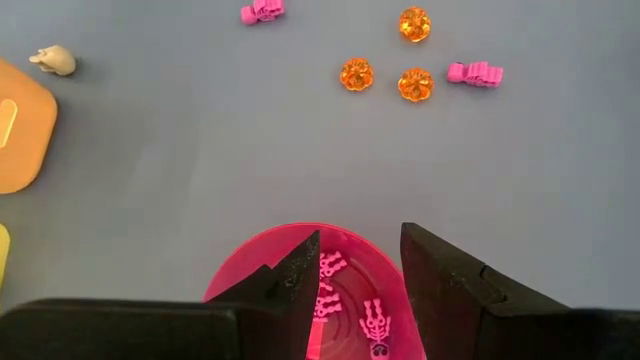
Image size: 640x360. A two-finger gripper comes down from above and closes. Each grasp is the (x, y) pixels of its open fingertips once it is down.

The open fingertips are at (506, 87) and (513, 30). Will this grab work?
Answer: No

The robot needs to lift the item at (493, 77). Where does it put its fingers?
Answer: [[466, 99], [475, 57]]

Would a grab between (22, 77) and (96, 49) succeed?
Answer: Yes

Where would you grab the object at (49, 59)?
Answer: [[21, 82], [97, 48]]

